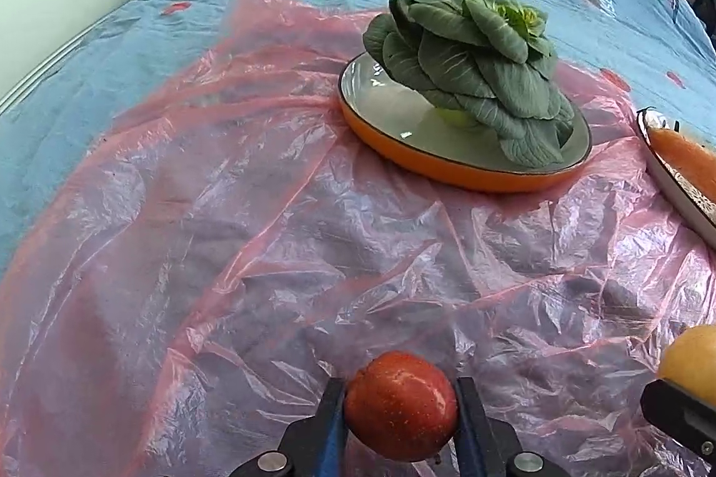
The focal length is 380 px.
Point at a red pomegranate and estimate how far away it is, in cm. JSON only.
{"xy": [399, 405], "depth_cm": 9.6}
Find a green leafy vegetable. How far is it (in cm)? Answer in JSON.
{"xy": [470, 50], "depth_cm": 17.1}
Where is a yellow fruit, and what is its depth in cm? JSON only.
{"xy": [707, 369], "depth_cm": 10.8}
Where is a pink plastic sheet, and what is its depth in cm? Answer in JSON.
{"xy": [270, 257], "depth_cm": 14.7}
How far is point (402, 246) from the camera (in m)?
0.164
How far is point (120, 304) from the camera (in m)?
0.127
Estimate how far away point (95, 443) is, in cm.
9.8
